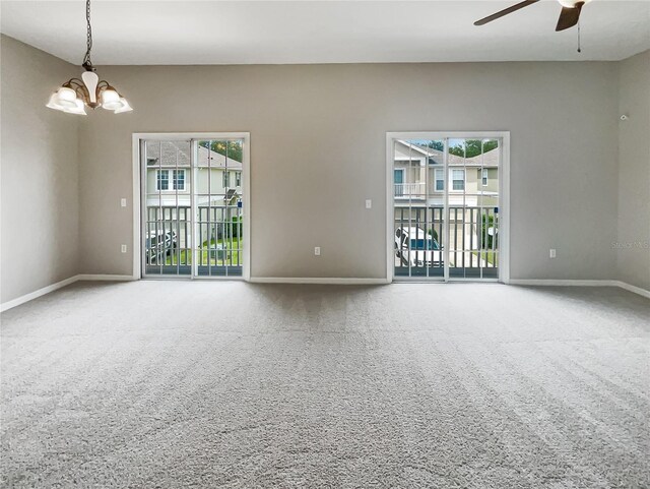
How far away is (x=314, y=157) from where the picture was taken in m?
6.06

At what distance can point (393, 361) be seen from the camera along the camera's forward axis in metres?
3.28

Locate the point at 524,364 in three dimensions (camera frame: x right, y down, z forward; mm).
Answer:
(1448, 870, 3219)

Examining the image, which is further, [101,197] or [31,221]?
[101,197]

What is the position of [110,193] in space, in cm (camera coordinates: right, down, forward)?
(-300, -71, 620)

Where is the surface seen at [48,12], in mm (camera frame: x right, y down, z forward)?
(-2640, -2209, 4230)

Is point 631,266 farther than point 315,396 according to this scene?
Yes

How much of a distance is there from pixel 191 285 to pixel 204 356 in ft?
9.12

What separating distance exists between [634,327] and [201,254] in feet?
17.3

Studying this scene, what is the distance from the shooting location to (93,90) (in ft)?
11.3

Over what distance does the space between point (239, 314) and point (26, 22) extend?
3620 mm

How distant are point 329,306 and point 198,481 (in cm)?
311

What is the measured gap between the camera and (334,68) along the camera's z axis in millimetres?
5973

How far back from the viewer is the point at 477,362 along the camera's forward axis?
326cm

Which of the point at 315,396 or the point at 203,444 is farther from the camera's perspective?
the point at 315,396

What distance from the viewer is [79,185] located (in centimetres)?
618

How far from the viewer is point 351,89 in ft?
19.6

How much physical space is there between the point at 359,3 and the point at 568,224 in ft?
13.1

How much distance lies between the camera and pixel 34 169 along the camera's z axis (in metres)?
5.24

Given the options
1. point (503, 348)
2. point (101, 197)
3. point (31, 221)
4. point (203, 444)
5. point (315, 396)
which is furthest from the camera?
point (101, 197)

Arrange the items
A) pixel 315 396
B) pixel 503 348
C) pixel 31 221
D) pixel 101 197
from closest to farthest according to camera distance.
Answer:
pixel 315 396 < pixel 503 348 < pixel 31 221 < pixel 101 197

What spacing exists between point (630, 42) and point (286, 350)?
16.9 ft

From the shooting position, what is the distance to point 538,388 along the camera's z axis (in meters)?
2.80
